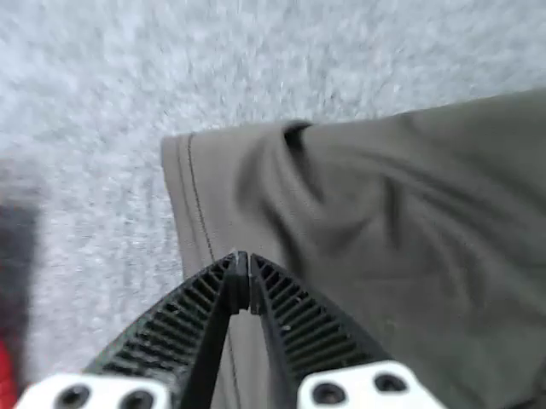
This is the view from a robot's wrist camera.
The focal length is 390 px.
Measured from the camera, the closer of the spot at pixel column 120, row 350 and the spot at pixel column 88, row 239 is the spot at pixel column 120, row 350.
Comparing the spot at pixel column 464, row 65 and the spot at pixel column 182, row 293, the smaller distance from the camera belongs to the spot at pixel column 182, row 293.
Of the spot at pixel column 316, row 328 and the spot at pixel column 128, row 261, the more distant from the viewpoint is the spot at pixel column 128, row 261.
